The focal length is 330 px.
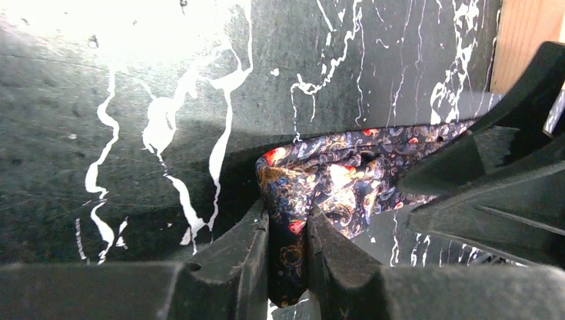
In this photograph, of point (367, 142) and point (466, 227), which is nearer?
point (466, 227)

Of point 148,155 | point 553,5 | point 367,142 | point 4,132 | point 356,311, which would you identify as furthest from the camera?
point 553,5

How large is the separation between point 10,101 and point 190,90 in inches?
2.15

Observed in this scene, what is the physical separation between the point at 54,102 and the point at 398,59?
189 mm

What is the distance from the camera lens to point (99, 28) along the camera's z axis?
0.348 ft

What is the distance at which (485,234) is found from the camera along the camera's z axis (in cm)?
17.4

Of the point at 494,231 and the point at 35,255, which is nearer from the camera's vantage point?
the point at 35,255

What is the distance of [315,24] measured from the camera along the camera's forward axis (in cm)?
16.2

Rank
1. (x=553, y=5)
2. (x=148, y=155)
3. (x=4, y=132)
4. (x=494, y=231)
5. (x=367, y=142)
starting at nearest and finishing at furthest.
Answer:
1. (x=4, y=132)
2. (x=148, y=155)
3. (x=494, y=231)
4. (x=367, y=142)
5. (x=553, y=5)

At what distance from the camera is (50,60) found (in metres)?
0.10

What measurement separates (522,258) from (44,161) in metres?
0.21

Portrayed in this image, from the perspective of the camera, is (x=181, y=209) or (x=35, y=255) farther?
(x=181, y=209)

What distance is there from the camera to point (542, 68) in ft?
0.59

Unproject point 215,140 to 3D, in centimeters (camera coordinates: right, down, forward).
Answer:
(-2.8, -0.8, 14.1)

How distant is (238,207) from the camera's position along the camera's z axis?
0.16 meters

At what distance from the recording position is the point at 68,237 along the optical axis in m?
0.11

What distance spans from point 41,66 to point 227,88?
0.06 meters

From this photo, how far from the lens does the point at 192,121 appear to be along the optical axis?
0.436 ft

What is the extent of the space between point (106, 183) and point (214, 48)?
0.06 m

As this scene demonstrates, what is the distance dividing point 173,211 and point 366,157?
112 millimetres

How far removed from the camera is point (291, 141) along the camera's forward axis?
0.556ft

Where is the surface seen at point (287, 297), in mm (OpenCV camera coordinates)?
(2, 52, 124)

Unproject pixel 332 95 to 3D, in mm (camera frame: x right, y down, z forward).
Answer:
(27, -35, 181)
